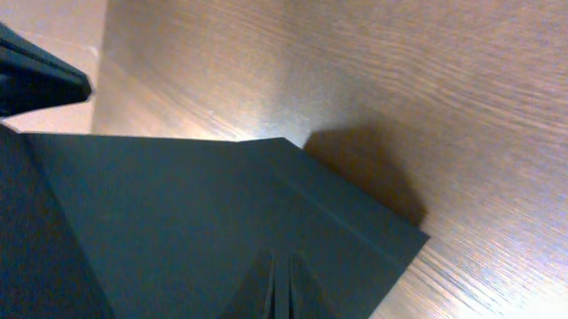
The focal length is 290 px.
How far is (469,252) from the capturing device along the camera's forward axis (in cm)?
27.2

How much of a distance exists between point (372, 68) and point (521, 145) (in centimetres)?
15.9

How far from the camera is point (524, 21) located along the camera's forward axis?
24.1 cm

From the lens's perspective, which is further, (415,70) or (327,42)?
(327,42)

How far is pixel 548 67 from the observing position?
0.233 metres

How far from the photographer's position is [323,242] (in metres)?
0.218

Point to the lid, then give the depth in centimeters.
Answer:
(177, 221), 16.4 centimeters

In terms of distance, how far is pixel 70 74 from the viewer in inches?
6.03

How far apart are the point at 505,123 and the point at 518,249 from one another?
0.364ft

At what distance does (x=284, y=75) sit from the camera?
15.81 inches

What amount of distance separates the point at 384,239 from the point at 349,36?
232 millimetres

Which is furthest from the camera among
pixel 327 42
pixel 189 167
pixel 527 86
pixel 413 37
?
pixel 327 42

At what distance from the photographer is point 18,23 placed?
702mm

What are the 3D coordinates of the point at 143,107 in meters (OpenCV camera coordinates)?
(-0.316, -0.117, 0.656)

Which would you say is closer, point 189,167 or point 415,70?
point 189,167

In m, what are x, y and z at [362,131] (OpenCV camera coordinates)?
(0.094, -0.031, 0.334)

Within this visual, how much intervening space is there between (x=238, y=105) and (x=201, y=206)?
30.0 cm

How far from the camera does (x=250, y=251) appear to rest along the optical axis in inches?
6.73
